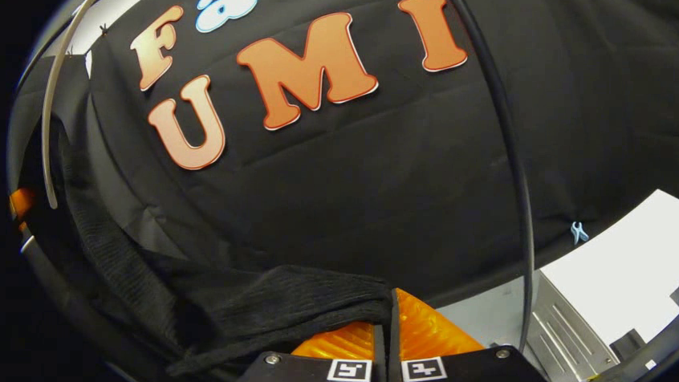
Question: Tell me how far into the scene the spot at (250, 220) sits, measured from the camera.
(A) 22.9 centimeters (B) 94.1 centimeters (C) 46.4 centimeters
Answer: B

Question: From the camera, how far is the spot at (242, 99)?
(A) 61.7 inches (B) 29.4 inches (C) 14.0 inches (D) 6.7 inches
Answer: B

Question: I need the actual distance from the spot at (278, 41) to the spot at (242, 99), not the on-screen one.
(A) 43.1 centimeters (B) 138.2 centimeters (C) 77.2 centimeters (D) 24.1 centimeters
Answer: D

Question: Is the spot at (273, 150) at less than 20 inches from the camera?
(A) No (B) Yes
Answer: A

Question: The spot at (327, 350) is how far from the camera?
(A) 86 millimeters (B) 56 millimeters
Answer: A

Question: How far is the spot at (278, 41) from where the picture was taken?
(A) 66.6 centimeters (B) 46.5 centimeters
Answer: A

